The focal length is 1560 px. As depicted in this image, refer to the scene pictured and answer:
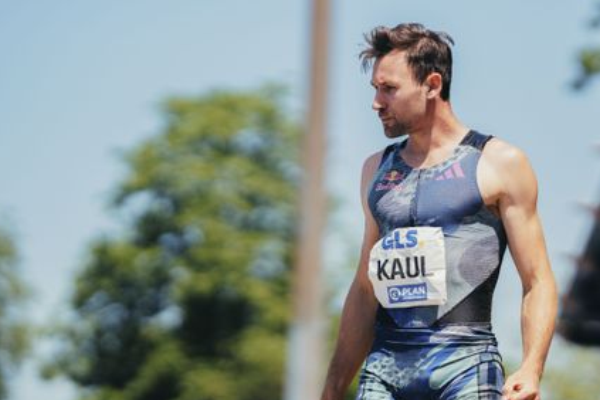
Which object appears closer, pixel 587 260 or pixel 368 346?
pixel 368 346

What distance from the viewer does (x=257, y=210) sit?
5386 centimetres

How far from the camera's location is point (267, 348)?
165 ft

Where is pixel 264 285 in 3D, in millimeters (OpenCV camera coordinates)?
(-1162, 2813, 51338)

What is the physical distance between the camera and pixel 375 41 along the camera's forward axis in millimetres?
5506

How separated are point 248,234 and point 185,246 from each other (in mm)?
2745

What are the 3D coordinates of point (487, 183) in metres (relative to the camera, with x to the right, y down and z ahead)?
(0.65, -0.06, 5.39)

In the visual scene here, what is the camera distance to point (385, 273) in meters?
5.46

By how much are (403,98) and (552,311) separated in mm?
896

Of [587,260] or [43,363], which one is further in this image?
[43,363]

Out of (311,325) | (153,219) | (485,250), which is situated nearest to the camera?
(485,250)

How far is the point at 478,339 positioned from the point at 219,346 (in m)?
47.8

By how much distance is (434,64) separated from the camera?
5478mm

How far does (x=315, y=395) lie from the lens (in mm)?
10238

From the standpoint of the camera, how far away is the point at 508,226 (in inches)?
211

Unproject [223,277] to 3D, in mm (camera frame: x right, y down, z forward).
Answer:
(-2520, 2543, 51539)

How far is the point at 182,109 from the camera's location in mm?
55668

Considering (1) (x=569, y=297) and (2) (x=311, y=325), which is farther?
(1) (x=569, y=297)

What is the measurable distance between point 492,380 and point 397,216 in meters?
0.67

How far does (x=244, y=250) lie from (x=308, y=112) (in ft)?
135

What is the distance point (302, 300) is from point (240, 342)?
4200cm

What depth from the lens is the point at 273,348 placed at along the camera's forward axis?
166ft

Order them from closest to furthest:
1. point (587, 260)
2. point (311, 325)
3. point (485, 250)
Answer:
point (485, 250) < point (311, 325) < point (587, 260)
